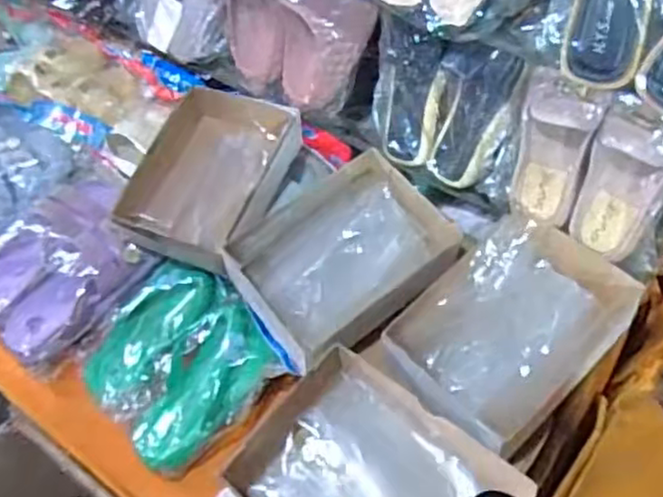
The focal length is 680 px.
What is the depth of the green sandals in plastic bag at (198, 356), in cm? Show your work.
Endpoints: (112, 416), (238, 294)
Actual size ≈ 20.5 cm
Size in pixels = sqrt((238 - 112)^2 + (416 - 294)^2) = 175 px
Depth = focal length * actual size / size in pixels = 680 * 20.5 / 175 = 79.7 cm
